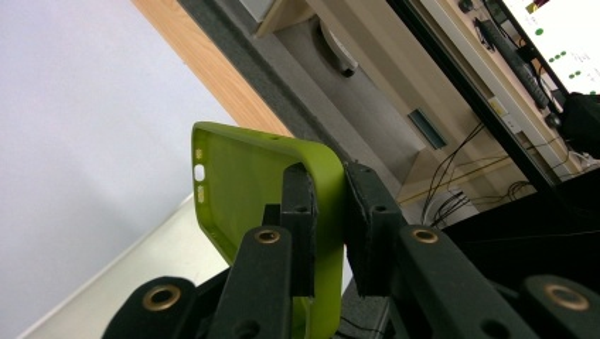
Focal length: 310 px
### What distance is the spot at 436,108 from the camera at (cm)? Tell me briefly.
Measured from the camera, the spot at 436,108 is 133.2 cm away.

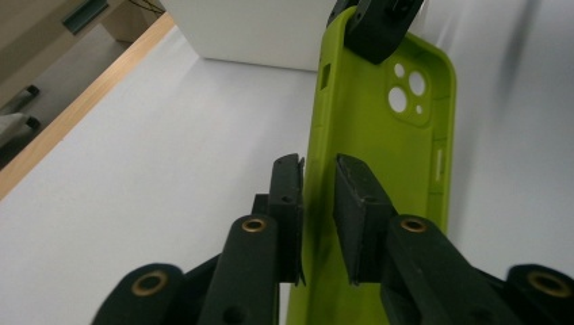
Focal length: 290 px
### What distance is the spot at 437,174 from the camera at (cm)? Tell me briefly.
Measured from the camera, the spot at 437,174 is 15.6 cm away.

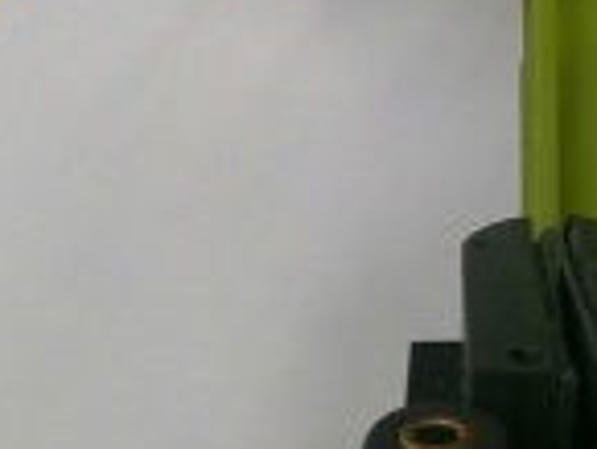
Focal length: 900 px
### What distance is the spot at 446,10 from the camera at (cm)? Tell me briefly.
Measured from the camera, the spot at 446,10 is 31.1 cm away.

